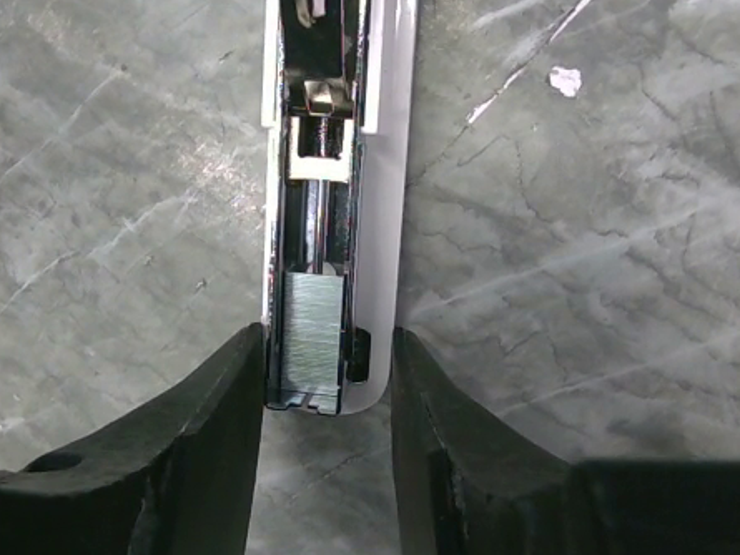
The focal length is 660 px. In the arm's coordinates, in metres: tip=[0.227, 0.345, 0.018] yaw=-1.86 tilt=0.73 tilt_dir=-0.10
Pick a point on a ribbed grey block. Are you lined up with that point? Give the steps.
Ribbed grey block: at (313, 298)
Spot straight below the gripper: (326, 346)
Gap right in the picture ~ 0.001 m
Gap up in the picture ~ 0.015 m
Picture right, in the arm's axes = (cos(yaw), sin(yaw)) = (cos(-1.86), sin(-1.86)) = (-0.285, -0.958)
Picture up, in the arm's axes = (-sin(yaw), cos(yaw)) = (0.958, -0.285)
Move = gap right * picture right + gap up * picture up = 0.001 * (-0.285, -0.958) + 0.015 * (0.958, -0.285) = (0.014, -0.005) m
New position = tip + move = (0.227, 0.345) + (0.014, -0.005) = (0.241, 0.340) m
Distance to move = sqrt(0.014**2 + (-0.005)**2) = 0.015 m
Lined up (within 0.02 m)? 0.015 < 0.02, so yes
